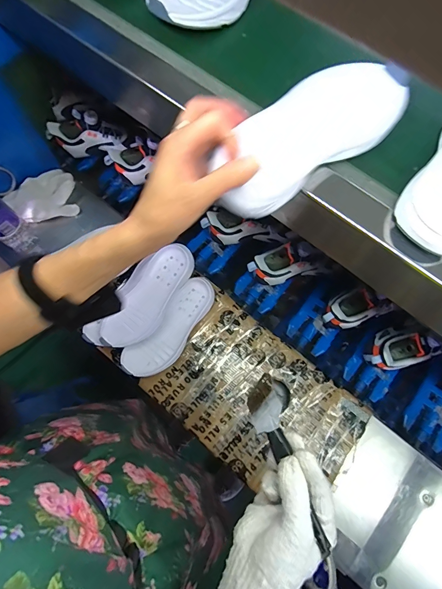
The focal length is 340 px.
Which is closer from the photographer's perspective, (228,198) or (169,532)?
(228,198)

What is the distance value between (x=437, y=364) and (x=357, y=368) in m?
0.17

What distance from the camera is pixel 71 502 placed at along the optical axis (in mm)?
275

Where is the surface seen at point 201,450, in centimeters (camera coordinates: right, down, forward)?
(-6.9, 56.6, 123.6)

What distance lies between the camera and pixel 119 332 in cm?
63.5

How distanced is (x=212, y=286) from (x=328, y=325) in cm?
25.1

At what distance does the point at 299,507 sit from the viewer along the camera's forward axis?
30.3 centimetres

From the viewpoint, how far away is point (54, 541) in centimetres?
21.8

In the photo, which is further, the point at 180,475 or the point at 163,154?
the point at 180,475

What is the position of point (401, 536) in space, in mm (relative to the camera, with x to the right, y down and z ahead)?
(508, 681, 957)

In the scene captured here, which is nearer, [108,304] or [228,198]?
[228,198]

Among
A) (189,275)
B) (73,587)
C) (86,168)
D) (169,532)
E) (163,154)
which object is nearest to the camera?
(73,587)

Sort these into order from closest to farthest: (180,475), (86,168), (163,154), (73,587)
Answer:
(73,587) → (163,154) → (180,475) → (86,168)

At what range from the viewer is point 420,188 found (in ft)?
1.02

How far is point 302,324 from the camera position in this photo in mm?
712

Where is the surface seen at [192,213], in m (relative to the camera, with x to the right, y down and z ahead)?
(-0.023, -0.065, 0.272)

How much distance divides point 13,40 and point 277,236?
1.855 feet

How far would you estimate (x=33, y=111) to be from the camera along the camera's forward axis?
69.8 cm

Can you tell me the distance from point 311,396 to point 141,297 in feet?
1.22

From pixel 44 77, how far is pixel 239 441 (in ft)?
2.54

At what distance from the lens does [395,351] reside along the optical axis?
608 millimetres

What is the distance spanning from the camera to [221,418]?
0.62 meters

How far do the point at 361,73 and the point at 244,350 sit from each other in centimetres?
47.3
